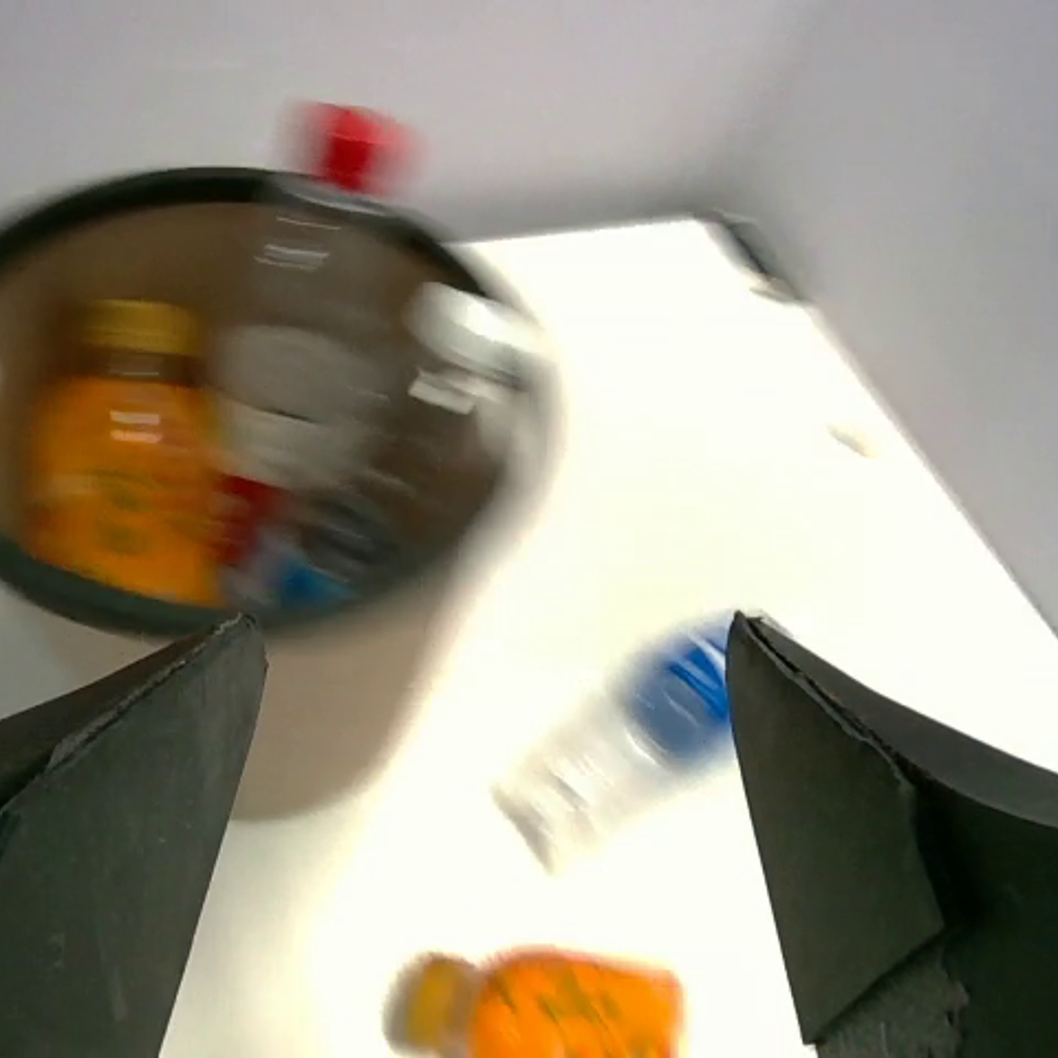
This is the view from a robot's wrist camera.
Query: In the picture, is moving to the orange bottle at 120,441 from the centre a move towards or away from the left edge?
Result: towards
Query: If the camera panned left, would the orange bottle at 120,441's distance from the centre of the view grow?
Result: no
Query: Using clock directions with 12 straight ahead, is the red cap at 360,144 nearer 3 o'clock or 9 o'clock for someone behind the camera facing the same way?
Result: 9 o'clock
